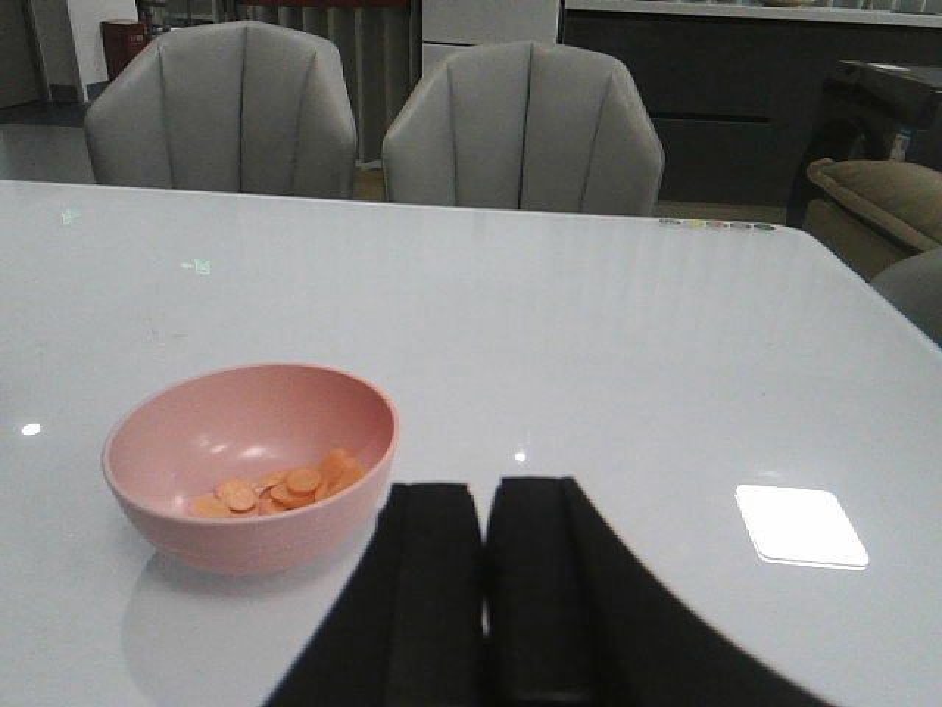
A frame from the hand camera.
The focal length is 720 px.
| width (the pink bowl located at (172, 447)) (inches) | 4.7 |
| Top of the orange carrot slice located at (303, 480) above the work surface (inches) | 0.9 |
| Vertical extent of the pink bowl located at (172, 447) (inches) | 2.3 |
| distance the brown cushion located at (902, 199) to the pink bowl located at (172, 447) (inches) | 54.9 |
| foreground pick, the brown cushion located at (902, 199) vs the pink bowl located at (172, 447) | pink bowl |
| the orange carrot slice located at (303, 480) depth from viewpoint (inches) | 14.8 |
